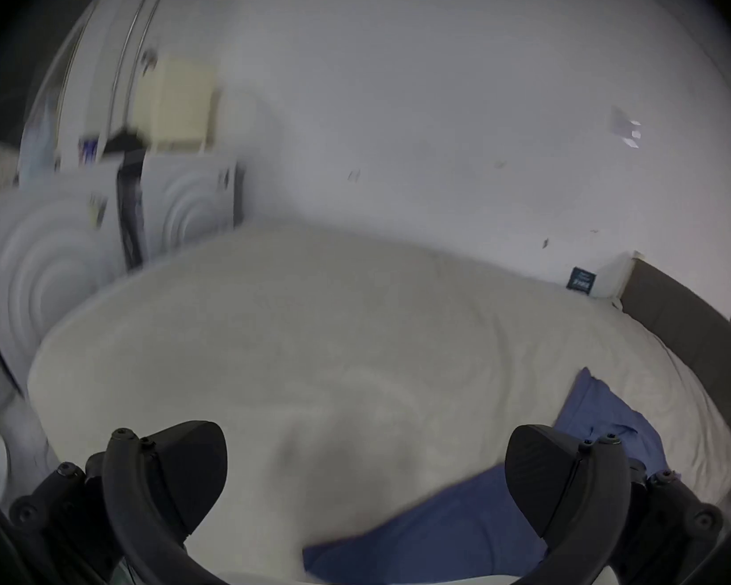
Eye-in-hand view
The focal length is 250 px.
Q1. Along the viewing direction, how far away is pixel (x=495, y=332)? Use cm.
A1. 54.9 centimetres

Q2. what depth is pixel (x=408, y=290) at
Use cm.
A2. 67.6 centimetres

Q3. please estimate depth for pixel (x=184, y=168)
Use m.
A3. 0.757 metres

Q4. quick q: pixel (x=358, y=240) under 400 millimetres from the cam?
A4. no

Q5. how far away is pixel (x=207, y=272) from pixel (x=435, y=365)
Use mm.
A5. 608 millimetres

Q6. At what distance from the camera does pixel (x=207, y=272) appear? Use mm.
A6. 599 millimetres

